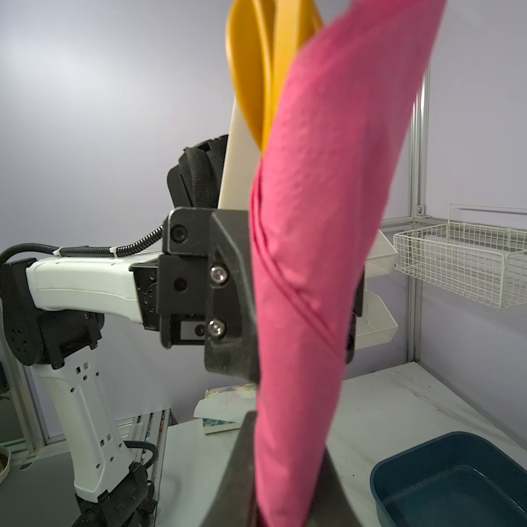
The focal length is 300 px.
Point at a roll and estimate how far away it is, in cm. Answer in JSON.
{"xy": [302, 273], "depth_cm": 5.3}
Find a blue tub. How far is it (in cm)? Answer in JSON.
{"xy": [462, 479], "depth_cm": 53.3}
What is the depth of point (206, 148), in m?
0.215
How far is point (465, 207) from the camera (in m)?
0.683
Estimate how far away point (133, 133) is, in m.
0.642
